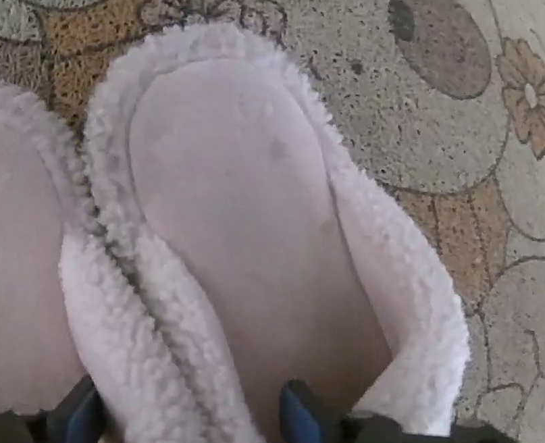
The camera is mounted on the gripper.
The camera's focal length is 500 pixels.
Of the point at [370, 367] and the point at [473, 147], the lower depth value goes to the point at [370, 367].
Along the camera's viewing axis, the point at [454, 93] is 26.2 cm out.
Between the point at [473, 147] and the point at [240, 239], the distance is 18.0 cm.
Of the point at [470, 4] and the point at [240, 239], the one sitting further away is the point at [470, 4].
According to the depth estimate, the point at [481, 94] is 27.4 cm from the camera.
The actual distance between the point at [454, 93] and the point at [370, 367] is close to 17.6 cm.
